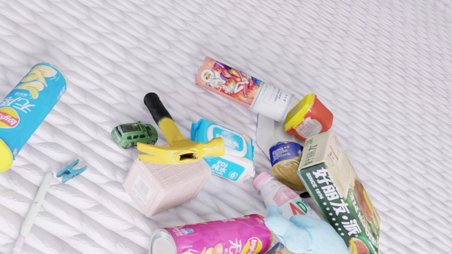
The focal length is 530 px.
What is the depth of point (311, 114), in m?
1.116
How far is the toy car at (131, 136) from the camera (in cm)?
95.6
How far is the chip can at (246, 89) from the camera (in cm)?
116.0
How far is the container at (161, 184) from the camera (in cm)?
88.2
